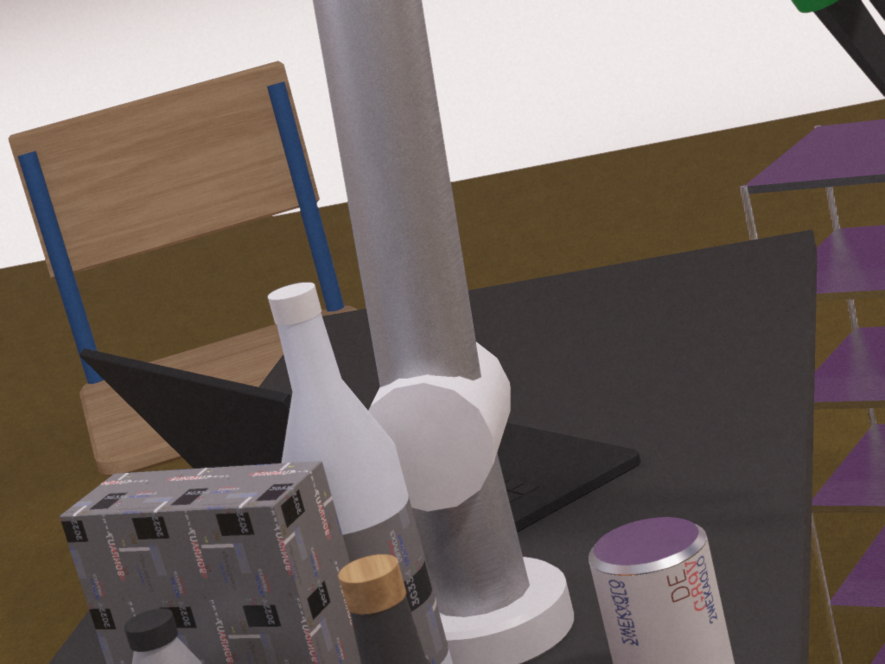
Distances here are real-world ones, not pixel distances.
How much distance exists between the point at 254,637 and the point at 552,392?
2.287ft

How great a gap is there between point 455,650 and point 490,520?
9.1 centimetres

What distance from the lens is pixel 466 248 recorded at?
16.530 ft

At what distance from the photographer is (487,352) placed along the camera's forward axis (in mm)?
1363

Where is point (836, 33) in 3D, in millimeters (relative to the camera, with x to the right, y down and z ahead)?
(246, -186, 1221)

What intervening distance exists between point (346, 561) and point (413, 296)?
0.179 m

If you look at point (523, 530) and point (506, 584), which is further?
point (523, 530)

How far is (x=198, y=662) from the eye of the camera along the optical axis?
1.185 meters

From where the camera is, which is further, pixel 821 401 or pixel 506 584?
pixel 821 401

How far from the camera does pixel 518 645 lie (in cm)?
132.3

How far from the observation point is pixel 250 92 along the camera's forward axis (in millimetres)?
2918

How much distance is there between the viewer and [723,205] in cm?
483.8

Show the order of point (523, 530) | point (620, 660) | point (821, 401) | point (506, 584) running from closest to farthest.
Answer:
point (620, 660), point (506, 584), point (523, 530), point (821, 401)

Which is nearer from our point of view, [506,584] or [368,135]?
[368,135]

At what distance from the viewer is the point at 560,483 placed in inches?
62.67

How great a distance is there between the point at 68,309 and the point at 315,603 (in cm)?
181.2

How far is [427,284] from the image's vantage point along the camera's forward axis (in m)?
1.272

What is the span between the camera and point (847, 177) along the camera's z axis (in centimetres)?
218.0

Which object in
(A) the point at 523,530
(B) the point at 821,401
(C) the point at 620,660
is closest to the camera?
(C) the point at 620,660

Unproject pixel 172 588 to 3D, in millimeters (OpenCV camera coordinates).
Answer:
(-166, 158, 1206)

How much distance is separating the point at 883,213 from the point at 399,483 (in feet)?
11.078

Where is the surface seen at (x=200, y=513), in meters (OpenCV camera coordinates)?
(-0.145, 0.109, 1.175)

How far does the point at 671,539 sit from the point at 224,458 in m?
0.547
